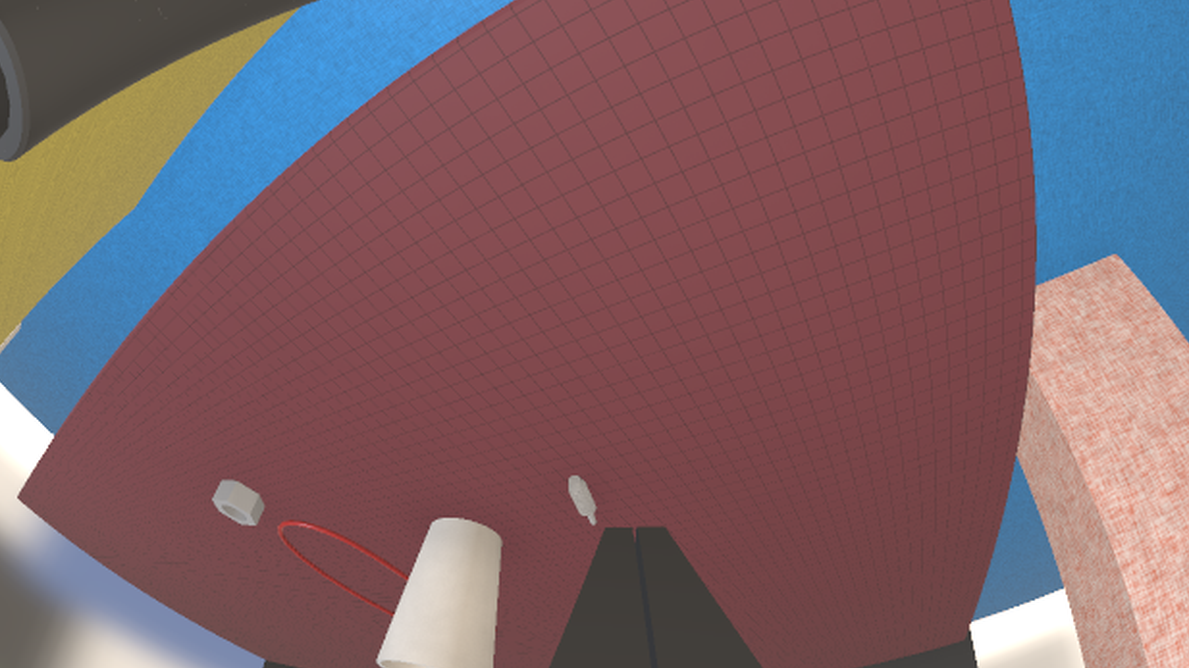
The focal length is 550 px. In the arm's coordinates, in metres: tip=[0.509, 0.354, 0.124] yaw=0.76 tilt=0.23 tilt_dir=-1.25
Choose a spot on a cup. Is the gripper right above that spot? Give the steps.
Cup: at (448, 609)
Going straight down, the gripper lands at: (643, 213)
Error right in the image ≈ -0.097 m
Error up in the image ≈ -0.233 m
Image right, in the arm's axes = (cos(yaw), sin(yaw)) = (cos(0.76), sin(0.76)) = (0.725, 0.689)
Image up, in the arm's axes = (-sin(yaw), cos(yaw)) = (-0.689, 0.725)
Move = error right * image right + error up * image up = -0.097 * (0.725, 0.689) + (-0.233) * (-0.689, 0.725) = (0.090, -0.236) m
Target = tip + move = (0.509, 0.354) + (0.090, -0.236) = (0.599, 0.118) m
Distance to move = sqrt(0.090^2 + (-0.236)^2) = 0.253 m
Lined up (within 0.02 m)? 0.253 >= 0.02, so no
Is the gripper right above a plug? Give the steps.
Plug: at (582, 497)
Going straight down, the gripper lands at: (643, 213)
Error right in the image ≈ -0.020 m
Error up in the image ≈ -0.176 m
Image right, in the arm's axes = (cos(yaw), sin(yaw)) = (cos(0.76), sin(0.76)) = (0.725, 0.689)
Image up, in the arm's axes = (-sin(yaw), cos(yaw)) = (-0.689, 0.725)
Move = error right * image right + error up * image up = -0.020 * (0.725, 0.689) + (-0.176) * (-0.689, 0.725) = (0.107, -0.141) m
Target = tip + move = (0.509, 0.354) + (0.107, -0.141) = (0.616, 0.213) m
Distance to move = sqrt(0.107^2 + (-0.141)^2) = 0.177 m
Lined up (within 0.02 m)? 0.177 >= 0.02, so no
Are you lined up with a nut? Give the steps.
Nut: at (239, 501)
Going straight down, the gripper lands at: (643, 213)
Error right in the image ≈ -0.298 m
Error up in the image ≈ -0.254 m
Image right, in the arm's axes = (cos(yaw), sin(yaw)) = (cos(0.76), sin(0.76)) = (0.725, 0.689)
Image up, in the arm's axes = (-sin(yaw), cos(yaw)) = (-0.689, 0.725)
Move = error right * image right + error up * image up = -0.298 * (0.725, 0.689) + (-0.254) * (-0.689, 0.725) = (-0.041, -0.389) m
Target = tip + move = (0.509, 0.354) + (-0.041, -0.389) = (0.468, -0.035) m
Distance to move = sqrt((-0.041)^2 + (-0.389)^2) = 0.391 m
Lined up (within 0.02 m)? 0.391 >= 0.02, so no
